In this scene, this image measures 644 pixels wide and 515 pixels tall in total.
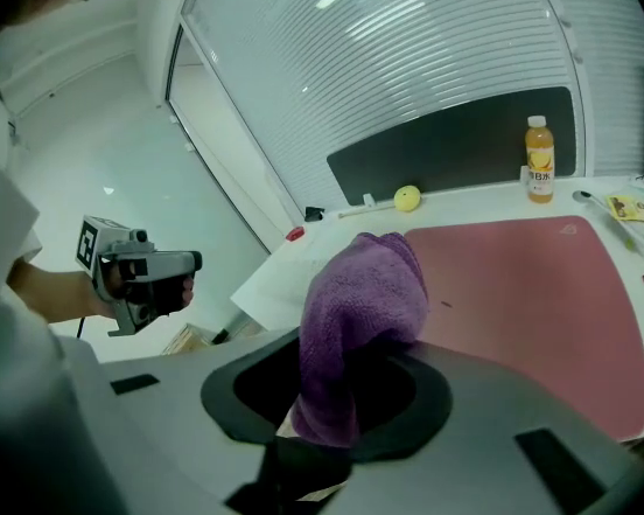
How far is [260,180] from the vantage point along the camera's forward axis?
1.996m

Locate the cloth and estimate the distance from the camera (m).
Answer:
(358,324), 0.077 m

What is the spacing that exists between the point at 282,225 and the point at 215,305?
1.265 meters

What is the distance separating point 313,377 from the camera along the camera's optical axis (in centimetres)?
8.3

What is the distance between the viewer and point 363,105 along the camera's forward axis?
1.417ft

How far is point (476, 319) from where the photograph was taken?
197 mm

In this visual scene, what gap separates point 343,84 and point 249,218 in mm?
1602

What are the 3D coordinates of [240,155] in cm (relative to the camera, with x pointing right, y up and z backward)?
(-95.3, 116.6, -176.9)

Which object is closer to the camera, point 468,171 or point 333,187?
point 468,171

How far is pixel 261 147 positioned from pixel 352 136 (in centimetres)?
53.5

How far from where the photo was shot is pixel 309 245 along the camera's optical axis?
680mm

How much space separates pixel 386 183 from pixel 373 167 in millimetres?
73

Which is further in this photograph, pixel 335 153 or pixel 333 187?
pixel 333 187

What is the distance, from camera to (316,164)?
0.702 meters

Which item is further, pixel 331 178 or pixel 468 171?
pixel 331 178

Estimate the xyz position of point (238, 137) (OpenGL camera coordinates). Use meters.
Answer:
(-0.992, 1.391, -1.704)

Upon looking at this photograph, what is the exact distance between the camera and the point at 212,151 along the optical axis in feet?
5.081

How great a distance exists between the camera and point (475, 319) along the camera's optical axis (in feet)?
0.650
